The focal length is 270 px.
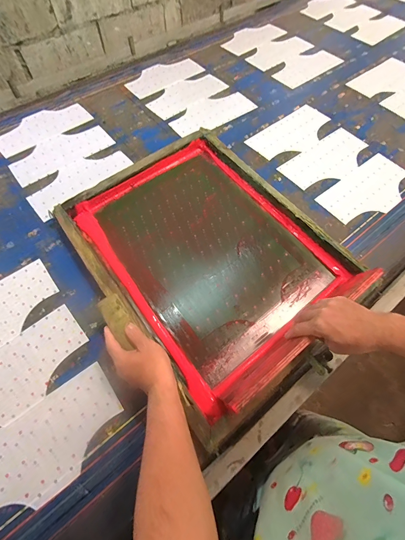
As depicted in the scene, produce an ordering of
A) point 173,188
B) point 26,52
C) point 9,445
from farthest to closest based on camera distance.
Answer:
point 26,52 → point 173,188 → point 9,445

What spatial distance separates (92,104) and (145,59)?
1.207ft

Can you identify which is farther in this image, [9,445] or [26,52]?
[26,52]

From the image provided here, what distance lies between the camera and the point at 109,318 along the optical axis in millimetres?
546

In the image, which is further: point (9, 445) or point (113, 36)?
point (113, 36)

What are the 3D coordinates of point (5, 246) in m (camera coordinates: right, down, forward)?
(-0.510, -0.062, 0.712)

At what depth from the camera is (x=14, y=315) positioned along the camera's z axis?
0.624 meters

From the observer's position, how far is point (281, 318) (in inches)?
24.34

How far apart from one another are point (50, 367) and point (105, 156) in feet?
2.091

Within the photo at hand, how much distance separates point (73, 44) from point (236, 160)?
133.6 cm

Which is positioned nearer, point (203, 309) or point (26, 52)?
point (203, 309)

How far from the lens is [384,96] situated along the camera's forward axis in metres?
1.027

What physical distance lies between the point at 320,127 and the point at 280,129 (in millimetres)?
139

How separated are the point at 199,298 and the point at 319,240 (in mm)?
335

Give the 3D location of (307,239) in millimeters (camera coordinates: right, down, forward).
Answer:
(270, -79, 706)

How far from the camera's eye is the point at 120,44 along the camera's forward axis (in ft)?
5.174

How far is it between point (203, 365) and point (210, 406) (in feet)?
0.257

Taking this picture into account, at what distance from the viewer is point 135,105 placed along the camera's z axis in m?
1.006

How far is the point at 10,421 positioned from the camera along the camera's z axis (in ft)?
1.725

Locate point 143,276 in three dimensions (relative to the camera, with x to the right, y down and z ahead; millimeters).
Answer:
(-144, 15, 671)

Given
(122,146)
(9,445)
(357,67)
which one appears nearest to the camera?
(9,445)

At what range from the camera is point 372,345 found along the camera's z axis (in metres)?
0.423

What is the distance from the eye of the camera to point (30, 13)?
1.269 m
